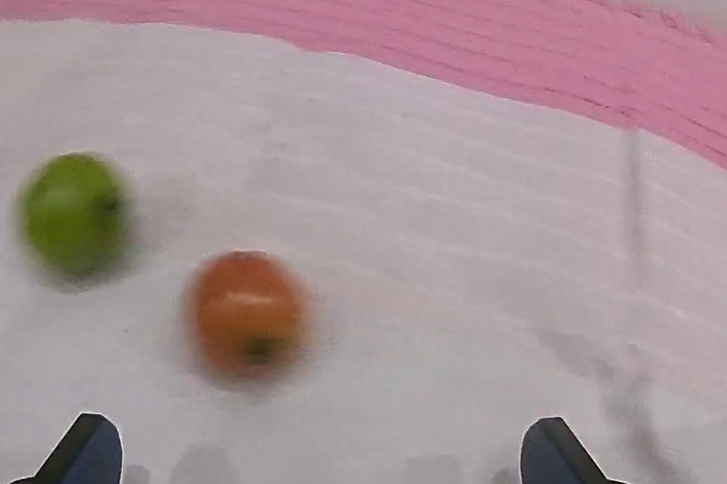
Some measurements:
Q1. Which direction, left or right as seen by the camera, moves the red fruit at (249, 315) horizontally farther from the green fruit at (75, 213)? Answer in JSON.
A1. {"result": "right"}

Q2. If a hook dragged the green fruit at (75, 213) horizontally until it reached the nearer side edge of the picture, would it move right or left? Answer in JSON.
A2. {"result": "left"}

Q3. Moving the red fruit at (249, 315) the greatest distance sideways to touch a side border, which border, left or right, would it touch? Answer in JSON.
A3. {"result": "right"}

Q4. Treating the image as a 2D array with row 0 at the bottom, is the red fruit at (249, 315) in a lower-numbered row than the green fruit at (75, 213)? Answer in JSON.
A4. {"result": "yes"}

